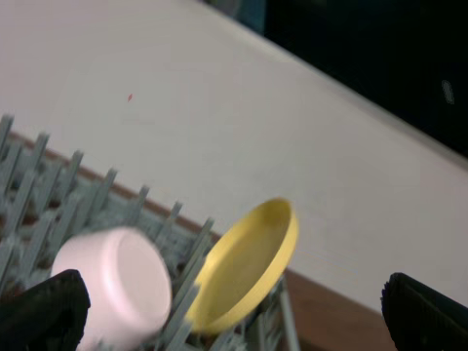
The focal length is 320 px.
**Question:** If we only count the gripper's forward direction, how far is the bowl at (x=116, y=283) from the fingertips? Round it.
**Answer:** 12 centimetres forward.

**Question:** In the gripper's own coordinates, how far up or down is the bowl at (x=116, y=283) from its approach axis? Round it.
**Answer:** Move the gripper 12 centimetres down.

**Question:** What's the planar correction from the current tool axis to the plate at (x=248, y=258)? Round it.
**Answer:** It's 2 centimetres right and 19 centimetres down.

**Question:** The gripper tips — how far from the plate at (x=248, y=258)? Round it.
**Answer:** Around 31 centimetres, I'd say.

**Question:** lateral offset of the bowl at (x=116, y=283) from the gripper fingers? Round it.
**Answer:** It's 10 centimetres left.

